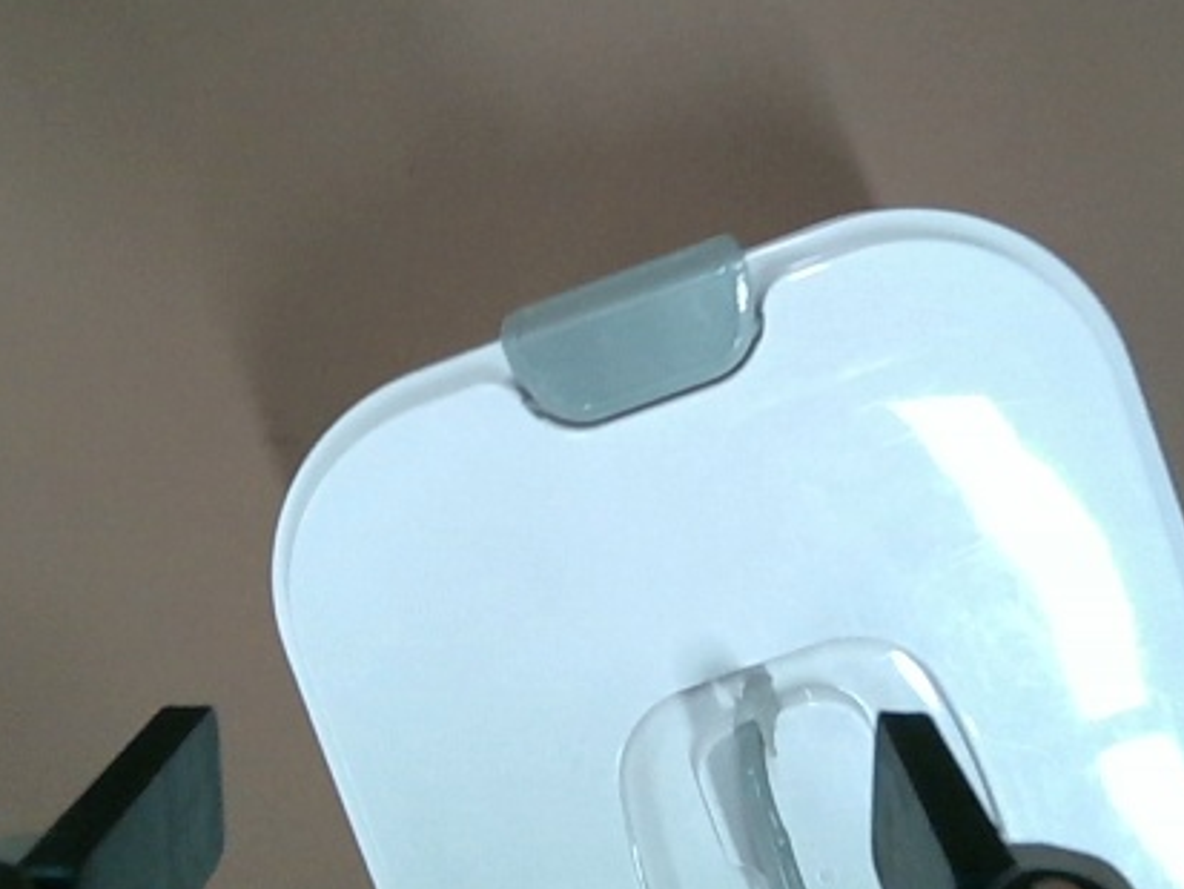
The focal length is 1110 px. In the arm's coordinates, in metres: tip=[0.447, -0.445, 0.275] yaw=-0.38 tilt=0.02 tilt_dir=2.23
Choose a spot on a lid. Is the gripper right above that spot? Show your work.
Lid: pixel (523, 597)
Where the gripper would land: (586, 553)
Error right in the picture ≈ -0.017 m
Error up in the picture ≈ -0.012 m
Picture right, in the arm's axes = (cos(yaw), sin(yaw)) = (cos(-0.38), sin(-0.38)) = (0.929, -0.371)
Picture up, in the arm's axes = (-sin(yaw), cos(yaw)) = (0.371, 0.929)
Move = error right × picture right + error up × picture up = -0.017 × (0.929, -0.371) + (-0.012) × (0.371, 0.929) = (-0.020, -0.005) m
Target = tip + move = (0.447, -0.445) + (-0.020, -0.005) = (0.427, -0.450) m
Distance to move = √((-0.020)² + (-0.005)²) = 0.021 m
Lined up (within 0.02 m)? 0.021 ≥ 0.02, so no
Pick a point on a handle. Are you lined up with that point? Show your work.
Handle: pixel (766, 798)
Where the gripper would land: (586, 553)
Error right in the picture ≈ 0.047 m
Error up in the picture ≈ -0.067 m
Picture right, in the arm's axes = (cos(yaw), sin(yaw)) = (cos(-0.38), sin(-0.38)) = (0.929, -0.371)
Picture up, in the arm's axes = (-sin(yaw), cos(yaw)) = (0.371, 0.929)
Move = error right × picture right + error up × picture up = 0.047 × (0.929, -0.371) + (-0.067) × (0.371, 0.929) = (0.019, -0.080) m
Target = tip + move = (0.447, -0.445) + (0.019, -0.080) = (0.466, -0.525) m
Distance to move = √(0.019² + (-0.080)²) = 0.082 m
Lined up (within 0.02 m)? 0.082 ≥ 0.02, so no
